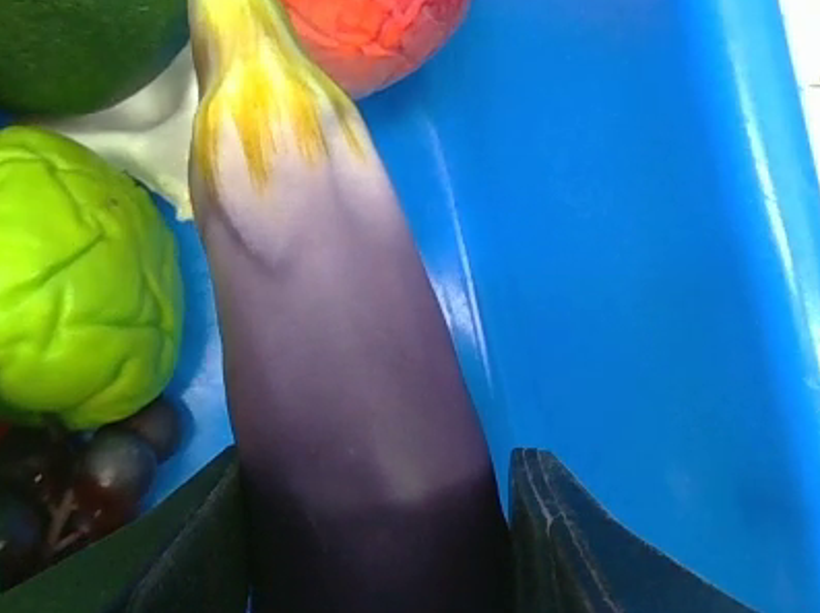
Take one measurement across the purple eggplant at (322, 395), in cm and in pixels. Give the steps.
Physical size ≈ 3.4 cm
Edge pixels: (228, 407), (462, 378)
Size in pixels = sqrt((462 - 228)^2 + (407 - 378)^2) = 236 px
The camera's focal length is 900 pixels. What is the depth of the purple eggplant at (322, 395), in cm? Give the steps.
Distance from the camera = focal length * physical size / size in pixels = 900 * 3.4 / 236 = 13.0 cm
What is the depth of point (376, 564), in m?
0.124
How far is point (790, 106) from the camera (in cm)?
15.0
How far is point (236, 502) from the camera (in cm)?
12.3
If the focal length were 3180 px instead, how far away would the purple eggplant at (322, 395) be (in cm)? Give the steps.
Distance from the camera = focal length * physical size / size in pixels = 3180 * 3.4 / 236 = 45.8 cm
